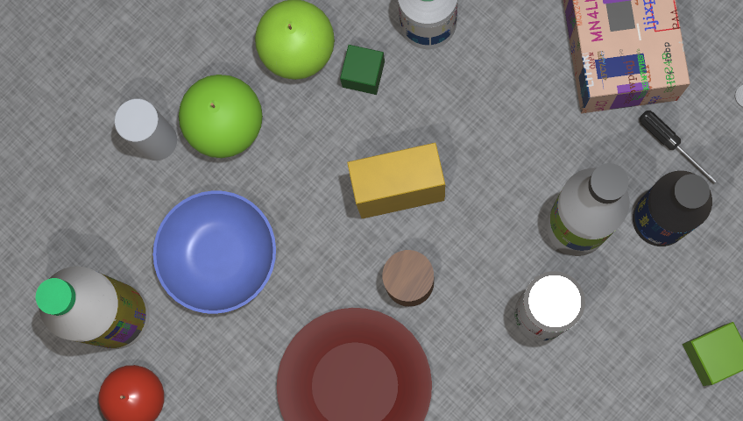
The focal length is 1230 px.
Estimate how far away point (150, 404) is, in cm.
115.7
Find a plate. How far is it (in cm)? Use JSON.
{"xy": [354, 370], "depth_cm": 119.6}
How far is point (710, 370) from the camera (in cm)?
114.0
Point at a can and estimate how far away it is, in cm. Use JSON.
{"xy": [549, 306], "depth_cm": 106.7}
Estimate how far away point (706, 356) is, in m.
1.142
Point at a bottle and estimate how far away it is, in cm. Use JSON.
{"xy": [92, 308], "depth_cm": 105.6}
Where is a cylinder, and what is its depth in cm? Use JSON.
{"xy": [408, 278], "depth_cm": 115.4}
